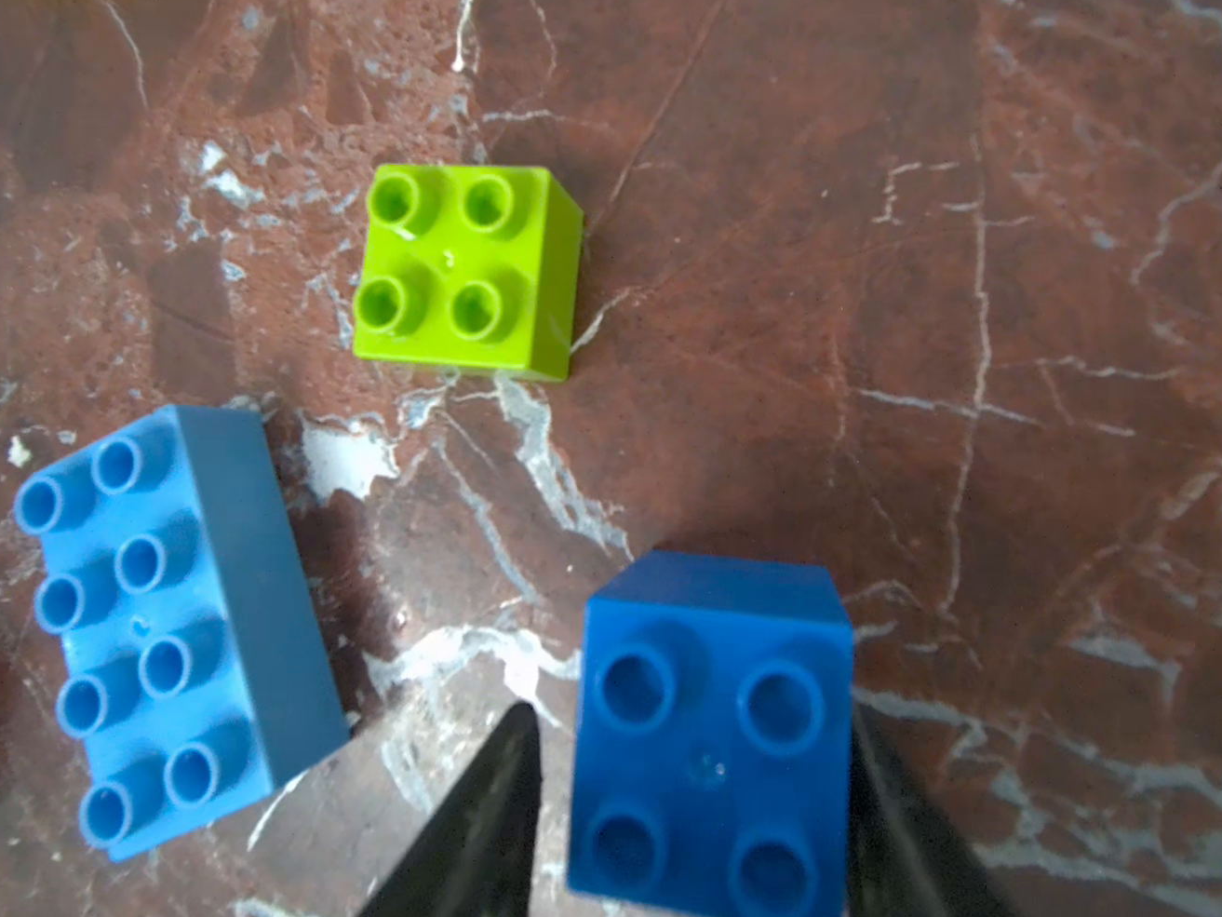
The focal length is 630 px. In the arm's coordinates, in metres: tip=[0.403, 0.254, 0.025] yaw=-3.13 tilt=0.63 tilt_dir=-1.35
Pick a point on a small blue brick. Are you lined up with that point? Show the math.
Small blue brick: at (717, 737)
Going straight down, the gripper lands at: (686, 731)
Gap right in the image ≈ 0.007 m
Gap up in the image ≈ 0.008 m
Image right, in the arm's axes = (cos(yaw), sin(yaw)) = (cos(-3.13), sin(-3.13)) = (-1.000, -0.012)
Image up, in the arm's axes = (-sin(yaw), cos(yaw)) = (0.012, -1.000)
Move = gap right × image right + gap up × image up = 0.007 × (-1.000, -0.012) + 0.008 × (0.012, -1.000) = (-0.007, -0.008) m
Target = tip + move = (0.403, 0.254) + (-0.007, -0.008) = (0.396, 0.246) m
Length of the move = √((-0.007)² + (-0.008)²) = 0.011 m
Lined up (within 0.02 m)? 0.011 < 0.02, so yes
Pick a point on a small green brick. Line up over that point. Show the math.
Small green brick: at (468, 267)
Going straight down, the gripper lands at: (686, 731)
Gap right in the image ≈ -0.035 m
Gap up in the image ≈ 0.067 m
Image right, in the arm's axes = (cos(yaw), sin(yaw)) = (cos(-3.13), sin(-3.13)) = (-1.000, -0.012)
Image up, in the arm's axes = (-sin(yaw), cos(yaw)) = (0.012, -1.000)
Move = gap right × image right + gap up × image up = -0.035 × (-1.000, -0.012) + 0.067 × (0.012, -1.000) = (0.036, -0.067) m
Target = tip + move = (0.403, 0.254) + (0.036, -0.067) = (0.439, 0.187) m
Length of the move = √(0.036² + (-0.067)²) = 0.076 m
Lined up before moving (within 0.02 m)? 0.076 ≥ 0.02, so no
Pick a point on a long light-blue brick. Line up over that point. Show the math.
Long light-blue brick: at (176, 631)
Going straight down, the gripper lands at: (686, 731)
Gap right in the image ≈ -0.084 m
Gap up in the image ≈ 0.011 m
Image right, in the arm's axes = (cos(yaw), sin(yaw)) = (cos(-3.13), sin(-3.13)) = (-1.000, -0.012)
Image up, in the arm's axes = (-sin(yaw), cos(yaw)) = (0.012, -1.000)
Move = gap right × image right + gap up × image up = -0.084 × (-1.000, -0.012) + 0.011 × (0.012, -1.000) = (0.084, -0.010) m
Target = tip + move = (0.403, 0.254) + (0.084, -0.010) = (0.487, 0.244) m
Length of the move = √(0.084² + (-0.010)²) = 0.085 m
Lined up before moving (within 0.02 m)? 0.085 ≥ 0.02, so no
